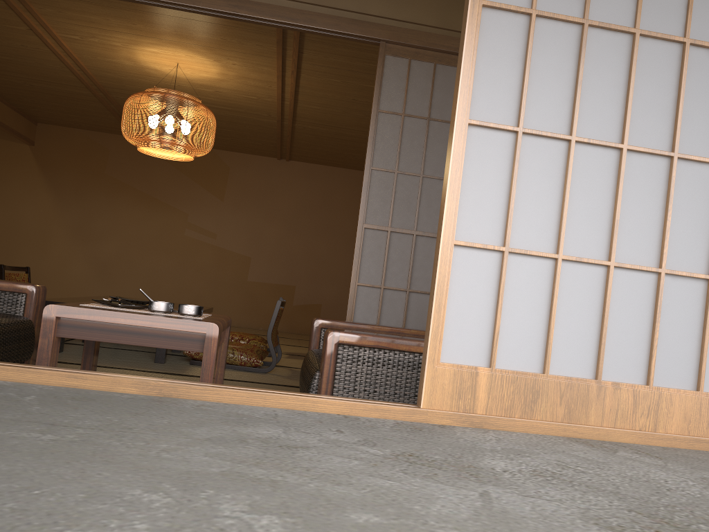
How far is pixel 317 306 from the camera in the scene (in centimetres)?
898

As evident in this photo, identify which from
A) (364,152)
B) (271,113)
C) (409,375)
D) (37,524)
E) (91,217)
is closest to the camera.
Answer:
(37,524)

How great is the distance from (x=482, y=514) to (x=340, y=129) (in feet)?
21.3

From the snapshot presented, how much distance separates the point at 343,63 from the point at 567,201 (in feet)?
12.7

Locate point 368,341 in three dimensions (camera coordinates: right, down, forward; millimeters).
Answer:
(44, 194, 1898)

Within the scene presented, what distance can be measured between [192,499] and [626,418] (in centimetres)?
112

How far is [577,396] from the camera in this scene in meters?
1.45

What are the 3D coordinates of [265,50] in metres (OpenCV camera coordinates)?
(-0.71, -1.82, 4.91)

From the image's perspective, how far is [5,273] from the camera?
526cm

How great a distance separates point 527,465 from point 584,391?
419 mm

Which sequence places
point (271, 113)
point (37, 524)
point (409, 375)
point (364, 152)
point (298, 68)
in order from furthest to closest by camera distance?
point (364, 152), point (271, 113), point (298, 68), point (409, 375), point (37, 524)

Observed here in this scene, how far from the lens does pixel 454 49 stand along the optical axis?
10.3ft

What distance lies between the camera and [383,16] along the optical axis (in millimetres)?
3162

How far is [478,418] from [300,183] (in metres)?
7.83

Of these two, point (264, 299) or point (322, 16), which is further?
point (264, 299)

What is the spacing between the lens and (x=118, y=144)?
8669 millimetres

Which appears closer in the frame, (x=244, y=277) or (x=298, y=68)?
(x=298, y=68)

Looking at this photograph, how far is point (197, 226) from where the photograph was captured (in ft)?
28.8

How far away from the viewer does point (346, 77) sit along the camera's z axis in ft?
17.3

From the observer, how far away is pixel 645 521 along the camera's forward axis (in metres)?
0.86

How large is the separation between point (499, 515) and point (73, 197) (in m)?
8.90

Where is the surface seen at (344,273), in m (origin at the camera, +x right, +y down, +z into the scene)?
(-0.15, -0.07, 9.04)

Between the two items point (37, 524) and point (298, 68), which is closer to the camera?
point (37, 524)
